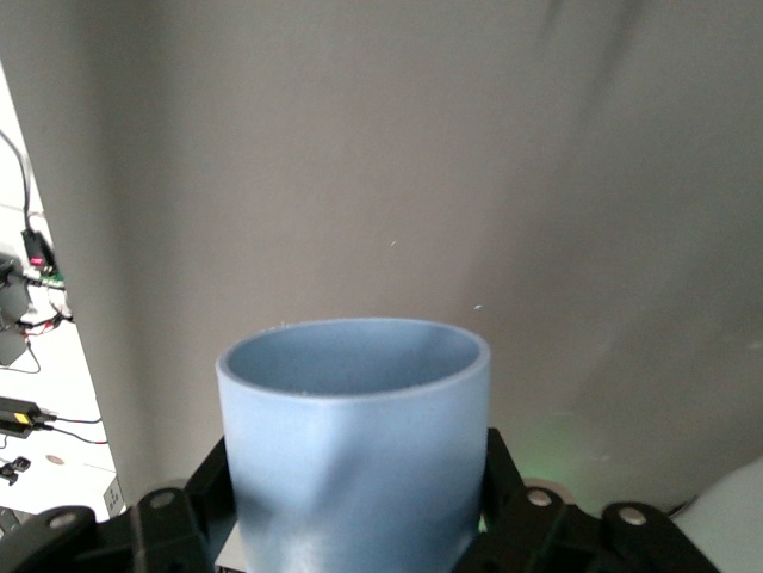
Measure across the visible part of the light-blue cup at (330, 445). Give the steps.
Actual span ≈ 6.5 cm
Edge pixels: (227, 445), (485, 445)
Apparent span = 485 − 227 = 258 px
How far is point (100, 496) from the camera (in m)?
1.209
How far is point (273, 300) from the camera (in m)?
0.699
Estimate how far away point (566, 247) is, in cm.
57.7
